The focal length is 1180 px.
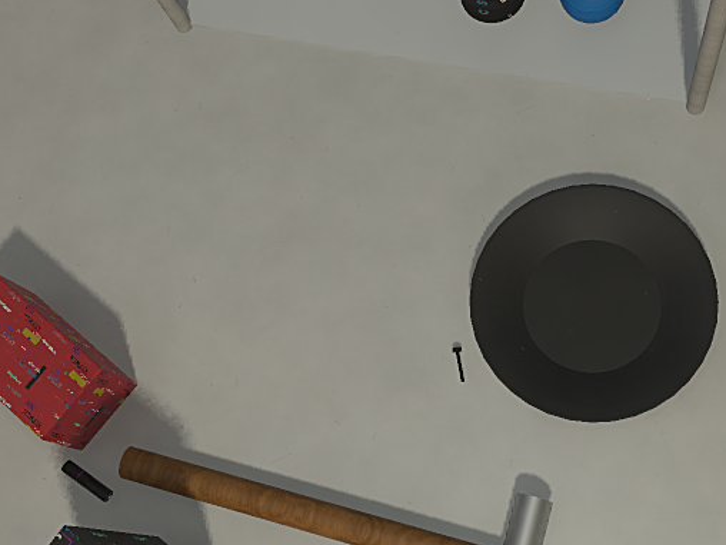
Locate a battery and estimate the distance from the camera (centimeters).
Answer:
(87, 481), 91.0 centimeters

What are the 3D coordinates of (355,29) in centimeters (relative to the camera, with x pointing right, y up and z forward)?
(-0.6, 20.1, 97.5)

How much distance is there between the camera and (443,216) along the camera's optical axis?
0.926m

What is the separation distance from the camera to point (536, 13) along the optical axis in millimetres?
951

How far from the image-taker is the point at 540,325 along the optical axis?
2.911 feet

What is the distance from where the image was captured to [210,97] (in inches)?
38.88

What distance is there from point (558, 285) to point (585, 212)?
0.059 m

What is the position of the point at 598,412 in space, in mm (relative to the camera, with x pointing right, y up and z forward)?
(170, -101, 849)

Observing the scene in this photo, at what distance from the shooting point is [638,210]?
88.4cm

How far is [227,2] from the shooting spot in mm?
1001

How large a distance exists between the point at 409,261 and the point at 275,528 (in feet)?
0.749

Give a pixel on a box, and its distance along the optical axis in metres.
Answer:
[35, 362], 0.872 metres

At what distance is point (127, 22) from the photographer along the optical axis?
102.0 centimetres

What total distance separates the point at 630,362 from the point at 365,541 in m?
0.235

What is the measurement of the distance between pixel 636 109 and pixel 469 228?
16.1 cm

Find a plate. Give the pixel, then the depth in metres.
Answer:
[593,303], 0.885 metres

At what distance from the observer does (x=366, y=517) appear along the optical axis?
85.6 cm
